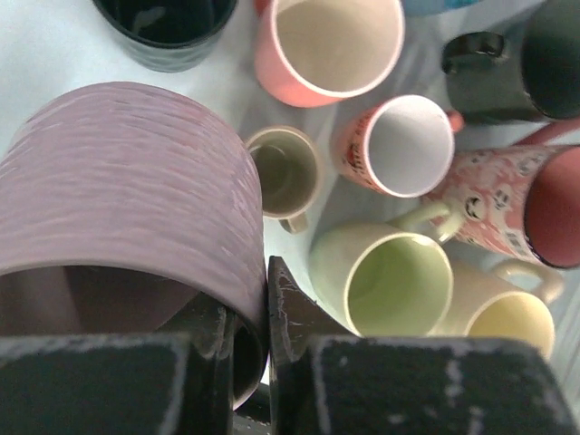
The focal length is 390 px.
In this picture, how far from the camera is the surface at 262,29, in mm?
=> The surface at 262,29 sits about 237 mm away.
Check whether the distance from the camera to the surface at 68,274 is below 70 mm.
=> nope
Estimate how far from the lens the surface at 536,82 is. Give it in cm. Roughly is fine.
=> About 36 cm.
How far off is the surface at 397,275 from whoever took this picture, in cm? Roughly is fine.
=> Roughly 33 cm from the viewpoint.
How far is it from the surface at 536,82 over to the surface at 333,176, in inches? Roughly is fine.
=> Somewhere around 8 in.
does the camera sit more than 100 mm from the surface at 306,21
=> yep
